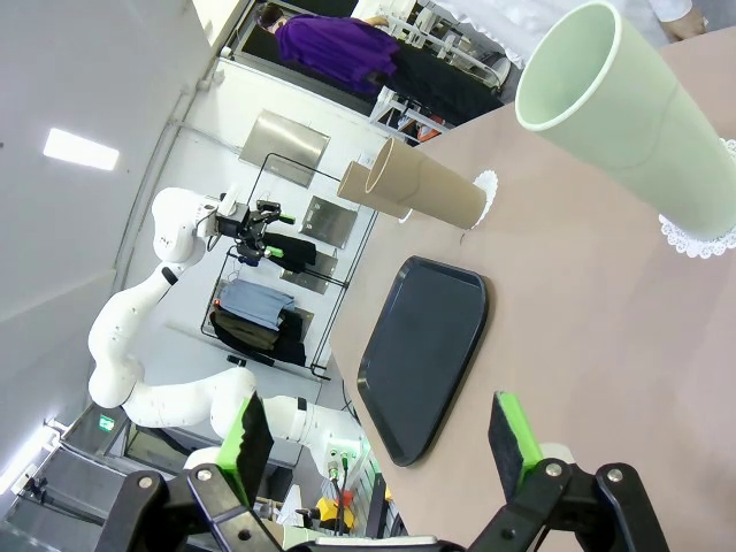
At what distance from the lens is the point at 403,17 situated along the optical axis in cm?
263.9

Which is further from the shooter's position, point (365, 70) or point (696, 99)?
point (365, 70)

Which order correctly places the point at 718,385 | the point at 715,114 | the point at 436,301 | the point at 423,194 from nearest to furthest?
1. the point at 718,385
2. the point at 715,114
3. the point at 423,194
4. the point at 436,301

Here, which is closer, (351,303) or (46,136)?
(351,303)

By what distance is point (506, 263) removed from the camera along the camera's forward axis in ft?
1.52

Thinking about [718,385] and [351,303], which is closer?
[718,385]

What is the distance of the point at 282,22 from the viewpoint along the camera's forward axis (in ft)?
7.21

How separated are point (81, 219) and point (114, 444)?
2.91 meters

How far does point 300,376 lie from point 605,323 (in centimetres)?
428.7

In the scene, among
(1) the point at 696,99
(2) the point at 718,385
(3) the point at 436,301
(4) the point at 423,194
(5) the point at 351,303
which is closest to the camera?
(2) the point at 718,385

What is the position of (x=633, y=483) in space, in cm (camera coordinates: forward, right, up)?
(8.3, 6.6, -5.0)

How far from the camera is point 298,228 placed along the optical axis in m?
4.21

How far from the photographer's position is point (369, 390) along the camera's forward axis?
716mm

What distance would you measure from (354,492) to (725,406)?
917 mm

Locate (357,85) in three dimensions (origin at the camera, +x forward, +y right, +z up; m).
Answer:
(2.419, -0.107, 1.268)

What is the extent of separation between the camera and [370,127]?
426.2 cm

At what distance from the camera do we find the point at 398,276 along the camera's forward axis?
772 mm

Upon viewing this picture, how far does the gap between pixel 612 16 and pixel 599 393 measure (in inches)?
9.91

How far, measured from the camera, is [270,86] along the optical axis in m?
4.00

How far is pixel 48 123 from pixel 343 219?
9.824ft

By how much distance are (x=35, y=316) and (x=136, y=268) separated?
65.49 inches

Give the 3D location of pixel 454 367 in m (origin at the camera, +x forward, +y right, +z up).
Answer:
(0.485, 0.096, -0.095)

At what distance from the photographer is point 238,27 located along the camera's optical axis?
3.94 m
